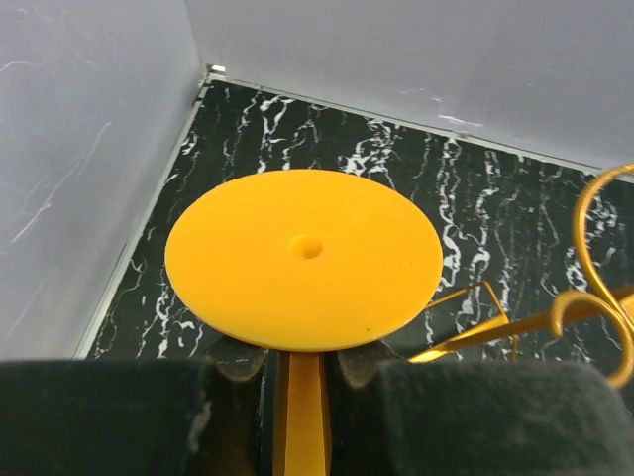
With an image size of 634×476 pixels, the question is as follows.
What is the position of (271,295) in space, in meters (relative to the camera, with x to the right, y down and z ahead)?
(-0.009, 0.013, 0.094)

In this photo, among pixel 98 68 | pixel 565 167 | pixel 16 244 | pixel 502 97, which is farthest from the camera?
pixel 565 167

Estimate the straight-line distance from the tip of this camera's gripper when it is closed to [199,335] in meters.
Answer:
0.338

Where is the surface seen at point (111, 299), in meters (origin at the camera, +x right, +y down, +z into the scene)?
(-0.236, 0.071, 0.460)

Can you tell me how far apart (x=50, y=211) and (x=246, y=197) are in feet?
1.113

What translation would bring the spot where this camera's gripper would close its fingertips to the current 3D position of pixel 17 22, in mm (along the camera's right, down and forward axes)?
(-215, -181, 136)

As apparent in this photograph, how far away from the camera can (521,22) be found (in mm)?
440

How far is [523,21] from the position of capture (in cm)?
43.8

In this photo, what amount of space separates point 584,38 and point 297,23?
341 millimetres

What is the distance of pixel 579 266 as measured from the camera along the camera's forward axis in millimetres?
513

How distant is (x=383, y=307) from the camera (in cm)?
9.0

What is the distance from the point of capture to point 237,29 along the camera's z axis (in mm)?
533

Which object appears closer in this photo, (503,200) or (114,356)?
(114,356)

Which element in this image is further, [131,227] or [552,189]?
[552,189]

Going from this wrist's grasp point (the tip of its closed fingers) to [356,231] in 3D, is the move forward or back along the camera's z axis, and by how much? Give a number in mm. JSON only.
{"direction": "back", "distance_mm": 38}

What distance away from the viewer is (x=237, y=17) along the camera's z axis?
1.691 feet

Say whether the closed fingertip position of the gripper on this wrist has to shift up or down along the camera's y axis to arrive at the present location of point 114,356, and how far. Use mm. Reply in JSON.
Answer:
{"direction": "down", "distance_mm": 112}

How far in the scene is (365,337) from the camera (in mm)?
85

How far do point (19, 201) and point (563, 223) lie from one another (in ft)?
2.089

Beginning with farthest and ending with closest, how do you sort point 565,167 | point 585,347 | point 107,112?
point 565,167, point 585,347, point 107,112

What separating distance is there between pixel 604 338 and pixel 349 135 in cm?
42.4

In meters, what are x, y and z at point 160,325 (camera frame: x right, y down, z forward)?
(-0.173, 0.099, 0.452)

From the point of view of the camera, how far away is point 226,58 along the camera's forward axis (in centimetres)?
58.2

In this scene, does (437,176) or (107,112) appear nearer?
(107,112)

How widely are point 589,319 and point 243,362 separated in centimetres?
55.7

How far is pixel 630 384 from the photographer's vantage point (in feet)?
1.506

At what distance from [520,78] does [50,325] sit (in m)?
0.637
